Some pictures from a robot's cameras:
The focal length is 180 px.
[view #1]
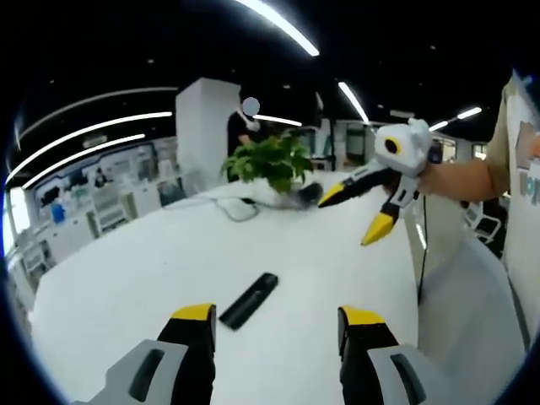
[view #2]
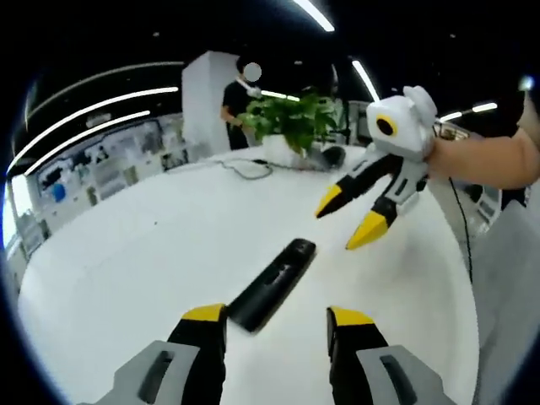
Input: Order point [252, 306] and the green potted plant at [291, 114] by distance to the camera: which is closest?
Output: point [252, 306]
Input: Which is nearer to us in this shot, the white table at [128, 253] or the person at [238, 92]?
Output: the white table
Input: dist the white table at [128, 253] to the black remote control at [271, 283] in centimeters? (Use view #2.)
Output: 27.6cm
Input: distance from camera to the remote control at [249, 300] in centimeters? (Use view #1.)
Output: 29.6cm
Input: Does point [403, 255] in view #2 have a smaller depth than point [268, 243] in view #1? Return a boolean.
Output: true
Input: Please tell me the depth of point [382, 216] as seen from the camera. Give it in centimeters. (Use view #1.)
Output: 19.5cm
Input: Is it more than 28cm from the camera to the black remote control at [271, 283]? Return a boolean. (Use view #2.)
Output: false
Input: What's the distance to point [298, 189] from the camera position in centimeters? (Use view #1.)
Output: 75.0cm
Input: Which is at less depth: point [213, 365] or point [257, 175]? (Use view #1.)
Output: point [213, 365]
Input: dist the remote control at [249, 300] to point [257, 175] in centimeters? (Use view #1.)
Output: 49.4cm
